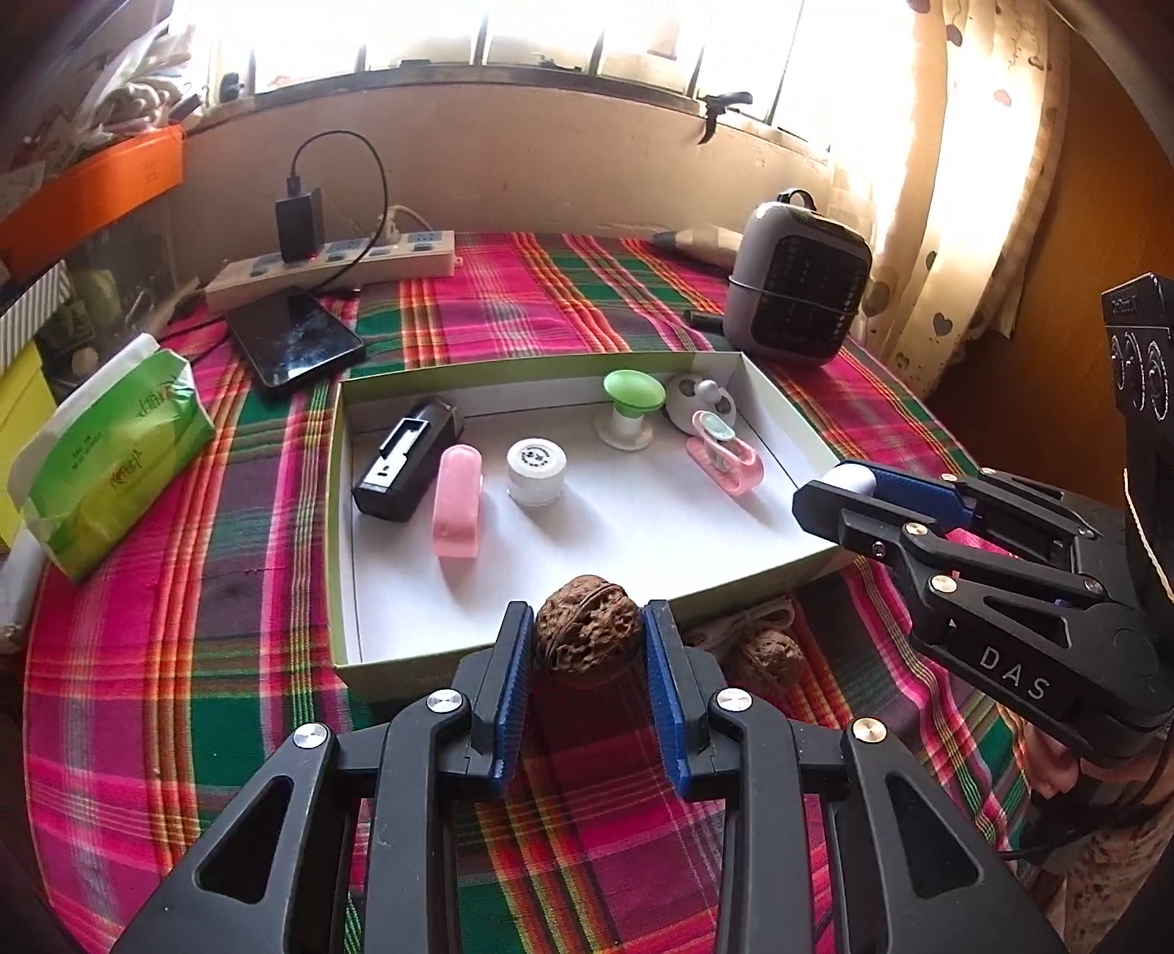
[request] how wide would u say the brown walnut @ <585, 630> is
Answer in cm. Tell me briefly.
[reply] In reality, the brown walnut @ <585, 630> is 2.9 cm wide.
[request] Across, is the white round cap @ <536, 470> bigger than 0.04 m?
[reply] no
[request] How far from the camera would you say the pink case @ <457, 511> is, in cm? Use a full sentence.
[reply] The camera is separated from the pink case @ <457, 511> by 17.1 cm.
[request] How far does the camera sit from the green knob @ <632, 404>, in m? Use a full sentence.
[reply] Relative to the camera, the green knob @ <632, 404> sits at a depth of 0.220 m.
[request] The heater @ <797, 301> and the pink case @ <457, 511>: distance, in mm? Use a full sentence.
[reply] Measured in 3D, the distance from the heater @ <797, 301> to the pink case @ <457, 511> is 298 mm.
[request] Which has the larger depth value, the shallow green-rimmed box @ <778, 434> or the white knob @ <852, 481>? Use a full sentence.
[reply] Of the shallow green-rimmed box @ <778, 434> and the white knob @ <852, 481>, the more distant from the viewpoint is the shallow green-rimmed box.
